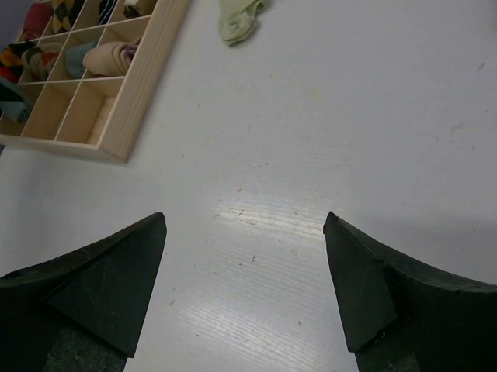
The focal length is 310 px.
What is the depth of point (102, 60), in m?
0.456
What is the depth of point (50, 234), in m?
0.473
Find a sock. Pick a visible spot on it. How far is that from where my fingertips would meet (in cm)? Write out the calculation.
Where the fingertips would meet: at (243, 222), depth ≈ 14.9 cm
Sock: at (238, 22), depth ≈ 41.4 cm
Forward = object depth - fingertip depth = 41.4 - 14.9 = 26.5 cm
Right of the fingertips ≈ -1.7 cm
Down from the fingertips ≈ -23.9 cm
Straight-line distance = √(forward² + right² + down²) = √(26.5² + (-1.7)² + (-23.9)²) = 35.7 cm
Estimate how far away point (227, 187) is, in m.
0.354
